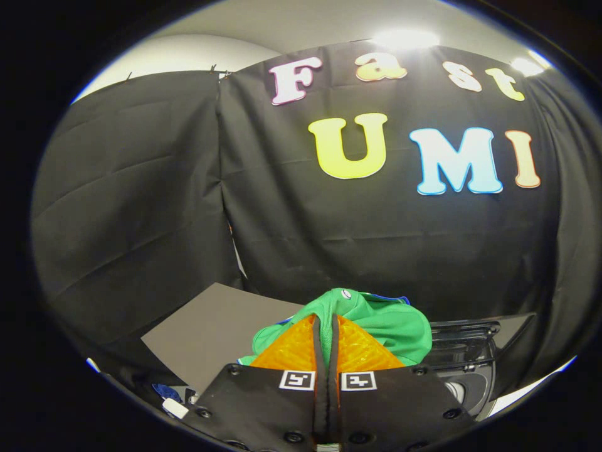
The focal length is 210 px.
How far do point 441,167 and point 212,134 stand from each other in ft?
3.508

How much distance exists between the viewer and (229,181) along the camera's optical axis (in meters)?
0.949

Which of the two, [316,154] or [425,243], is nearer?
[425,243]

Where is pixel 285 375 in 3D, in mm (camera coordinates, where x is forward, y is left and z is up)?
(60, 9, -66)

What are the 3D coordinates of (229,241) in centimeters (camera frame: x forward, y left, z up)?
(100.2, 36.9, -8.5)

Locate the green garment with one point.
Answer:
(386,326)

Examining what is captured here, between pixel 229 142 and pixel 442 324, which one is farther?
pixel 229 142

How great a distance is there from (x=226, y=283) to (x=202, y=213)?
1.374 ft

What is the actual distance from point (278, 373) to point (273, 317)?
0.342 metres

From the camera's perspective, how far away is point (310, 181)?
0.855m

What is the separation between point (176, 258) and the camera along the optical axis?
2.650 ft

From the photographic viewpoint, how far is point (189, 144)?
0.820 m

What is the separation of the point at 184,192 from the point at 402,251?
3.310ft

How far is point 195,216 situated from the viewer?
881 millimetres

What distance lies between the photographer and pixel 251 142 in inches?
34.53

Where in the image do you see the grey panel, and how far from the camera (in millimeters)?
(214, 333), 336 millimeters

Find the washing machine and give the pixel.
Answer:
(468,358)

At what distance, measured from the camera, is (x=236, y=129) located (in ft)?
2.855

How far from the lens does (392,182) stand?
73.2 centimetres

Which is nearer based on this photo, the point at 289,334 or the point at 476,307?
the point at 289,334
